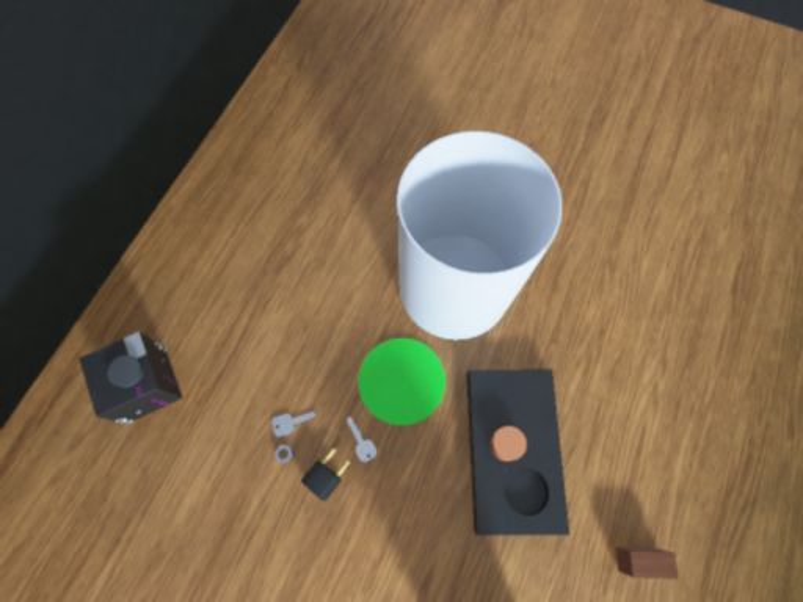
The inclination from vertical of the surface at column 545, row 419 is 90 degrees.
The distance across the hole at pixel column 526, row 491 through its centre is 44 mm.
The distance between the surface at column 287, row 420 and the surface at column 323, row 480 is 77 mm.
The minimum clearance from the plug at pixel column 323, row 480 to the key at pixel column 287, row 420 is 40 mm.
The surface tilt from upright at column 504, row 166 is 0 degrees.
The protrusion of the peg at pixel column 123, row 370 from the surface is 8 mm.
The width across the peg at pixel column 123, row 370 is 30 mm.
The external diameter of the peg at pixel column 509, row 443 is 32 mm.
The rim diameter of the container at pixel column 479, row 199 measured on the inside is 130 mm.
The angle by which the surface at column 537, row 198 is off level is 90 degrees.
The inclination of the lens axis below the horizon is 70 degrees.
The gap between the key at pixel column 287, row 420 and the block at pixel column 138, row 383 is 102 mm.
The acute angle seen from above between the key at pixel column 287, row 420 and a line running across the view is 19 degrees.
